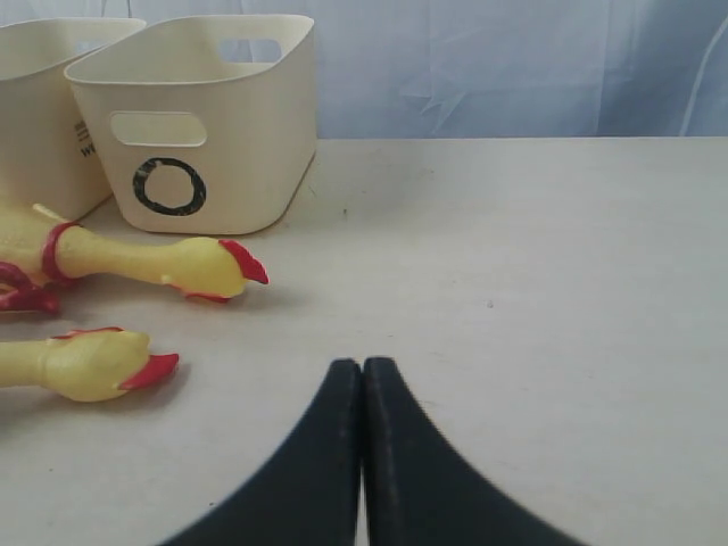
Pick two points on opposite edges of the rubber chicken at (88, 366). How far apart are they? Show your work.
True span: about 4.3 cm
Endpoints: (86, 330), (91, 402)
Span in pixels = sqrt((91 - 86)^2 + (402 - 330)^2) = 72 px
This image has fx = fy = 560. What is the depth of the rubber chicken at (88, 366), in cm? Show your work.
Distance = focal length * true span / span in pixels = 560 * 4.3 / 72 = 33.4 cm
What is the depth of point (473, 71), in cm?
75.5
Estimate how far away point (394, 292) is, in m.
0.431
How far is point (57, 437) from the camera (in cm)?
33.1
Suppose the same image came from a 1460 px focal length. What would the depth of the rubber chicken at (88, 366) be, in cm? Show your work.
Distance = focal length * true span / span in pixels = 1460 * 4.3 / 72 = 87.2 cm
